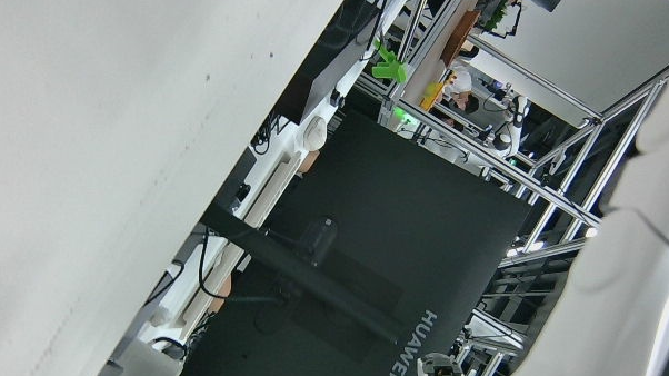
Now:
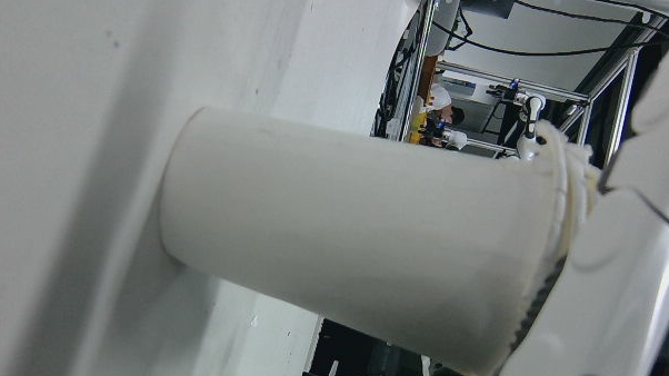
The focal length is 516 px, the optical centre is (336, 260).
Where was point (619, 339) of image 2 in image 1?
moved
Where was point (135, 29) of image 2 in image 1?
out of view
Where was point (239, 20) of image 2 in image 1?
out of view
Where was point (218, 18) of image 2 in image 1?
out of view
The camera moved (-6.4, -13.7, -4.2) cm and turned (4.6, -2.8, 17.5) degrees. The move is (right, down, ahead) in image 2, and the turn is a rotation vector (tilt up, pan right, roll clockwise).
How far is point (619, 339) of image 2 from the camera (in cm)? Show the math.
Match in image 1: it moved, so can't triangulate
Estimated depth: about 8.0 cm
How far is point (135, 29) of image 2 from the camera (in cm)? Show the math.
Match in image 1: out of view, so can't triangulate
Estimated depth: about 13.5 cm
